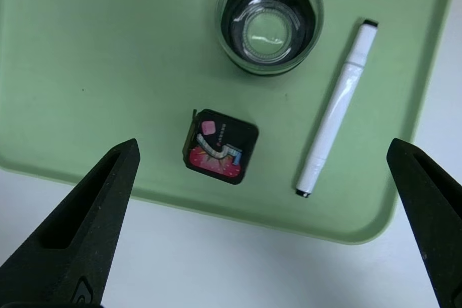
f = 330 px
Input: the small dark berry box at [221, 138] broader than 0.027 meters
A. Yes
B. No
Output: A.
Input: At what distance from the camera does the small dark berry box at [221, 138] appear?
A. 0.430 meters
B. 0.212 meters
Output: B.
